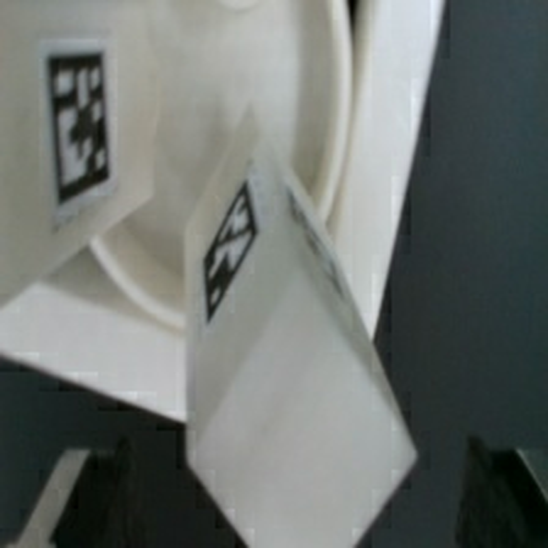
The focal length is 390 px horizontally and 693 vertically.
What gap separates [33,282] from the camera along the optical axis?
88 millimetres

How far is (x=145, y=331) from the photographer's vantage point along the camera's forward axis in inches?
5.76

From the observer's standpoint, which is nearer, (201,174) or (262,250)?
(262,250)

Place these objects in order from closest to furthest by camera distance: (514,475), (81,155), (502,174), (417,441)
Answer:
1. (514,475)
2. (81,155)
3. (502,174)
4. (417,441)

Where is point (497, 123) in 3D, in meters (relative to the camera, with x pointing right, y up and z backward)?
(0.092, 0.034, -0.162)

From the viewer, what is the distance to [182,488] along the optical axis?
197mm

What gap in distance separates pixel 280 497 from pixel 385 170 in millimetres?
79

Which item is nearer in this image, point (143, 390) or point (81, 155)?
point (81, 155)

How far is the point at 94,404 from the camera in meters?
0.186

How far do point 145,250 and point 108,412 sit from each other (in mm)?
59

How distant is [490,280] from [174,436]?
154 millimetres

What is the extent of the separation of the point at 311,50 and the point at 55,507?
0.378 ft

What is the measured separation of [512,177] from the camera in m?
0.167

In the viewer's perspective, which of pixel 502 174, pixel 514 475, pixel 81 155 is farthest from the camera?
pixel 502 174

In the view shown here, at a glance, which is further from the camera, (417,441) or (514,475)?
(417,441)

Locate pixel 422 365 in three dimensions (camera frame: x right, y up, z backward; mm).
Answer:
(69, -26, -185)

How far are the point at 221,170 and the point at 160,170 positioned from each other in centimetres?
3.4

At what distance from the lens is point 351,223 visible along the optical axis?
0.457 ft

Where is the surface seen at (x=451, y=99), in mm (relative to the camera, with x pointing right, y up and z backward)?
(71, 40, -160)

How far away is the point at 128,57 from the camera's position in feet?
0.381

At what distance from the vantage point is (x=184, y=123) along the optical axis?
150 mm

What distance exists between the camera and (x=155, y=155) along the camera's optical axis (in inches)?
6.00

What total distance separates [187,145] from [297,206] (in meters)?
0.065
